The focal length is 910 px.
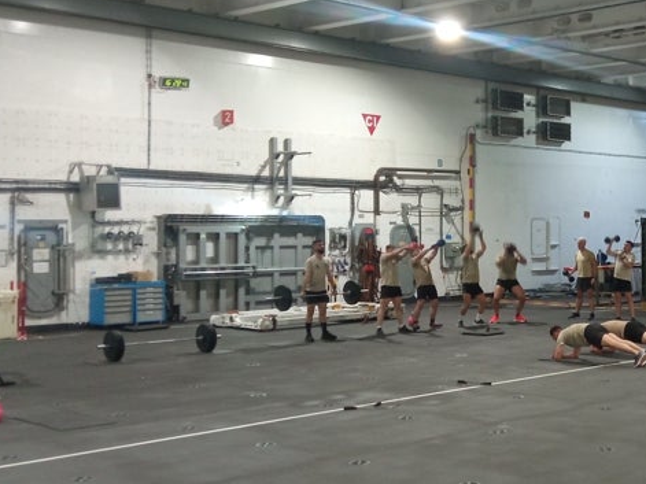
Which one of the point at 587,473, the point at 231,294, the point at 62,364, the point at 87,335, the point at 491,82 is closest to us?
the point at 587,473

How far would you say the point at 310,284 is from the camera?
13464 mm

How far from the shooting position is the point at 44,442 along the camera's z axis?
701 cm

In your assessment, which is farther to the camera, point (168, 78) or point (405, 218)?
point (405, 218)

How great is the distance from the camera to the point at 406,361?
11.4 meters

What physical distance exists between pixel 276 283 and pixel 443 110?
6296 millimetres

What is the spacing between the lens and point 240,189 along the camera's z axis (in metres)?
17.5

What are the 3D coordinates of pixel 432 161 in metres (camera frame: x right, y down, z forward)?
(2.53, -1.86, 20.80)

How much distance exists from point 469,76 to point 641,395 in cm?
1385

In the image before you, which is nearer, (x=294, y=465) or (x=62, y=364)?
(x=294, y=465)

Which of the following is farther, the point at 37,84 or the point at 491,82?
the point at 491,82

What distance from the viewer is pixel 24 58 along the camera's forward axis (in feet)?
48.2

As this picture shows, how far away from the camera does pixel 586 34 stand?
18812 millimetres

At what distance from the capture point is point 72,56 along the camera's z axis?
50.1 ft

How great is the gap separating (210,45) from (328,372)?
856cm

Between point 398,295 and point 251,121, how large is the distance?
5.20 m

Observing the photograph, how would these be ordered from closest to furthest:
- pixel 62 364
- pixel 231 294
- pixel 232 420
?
pixel 232 420 < pixel 62 364 < pixel 231 294

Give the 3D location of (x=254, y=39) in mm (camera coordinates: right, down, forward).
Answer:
(-1312, -3886, 17323)

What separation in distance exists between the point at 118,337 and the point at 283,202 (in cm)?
705

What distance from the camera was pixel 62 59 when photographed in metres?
15.1

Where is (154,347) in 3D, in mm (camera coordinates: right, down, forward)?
(-2420, 1515, 13093)

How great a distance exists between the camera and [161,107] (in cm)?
1629

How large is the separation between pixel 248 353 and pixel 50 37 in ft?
21.5
